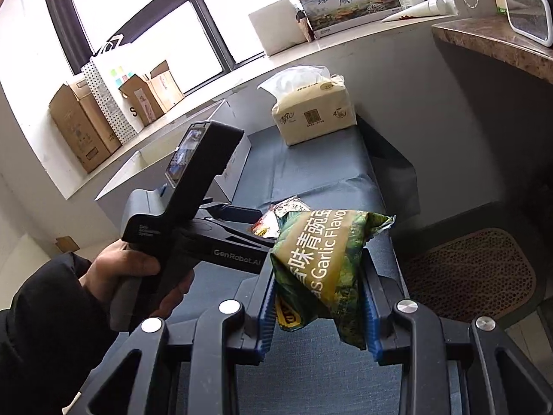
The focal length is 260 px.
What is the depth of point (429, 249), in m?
0.842
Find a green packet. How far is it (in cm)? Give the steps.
Position in the image: (317, 251)
Edges: (313, 320), (338, 209)
Apparent size = sqrt((338 - 313)^2 + (320 - 209)^2) = 114 px
Real size: about 4.7 cm
Depth = focal length * real size / apparent size = 260 * 4.7 / 114 = 10.7 cm
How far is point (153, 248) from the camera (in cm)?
16.3
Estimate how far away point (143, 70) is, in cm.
96.5
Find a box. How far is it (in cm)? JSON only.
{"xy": [145, 169], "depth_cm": 35.6}
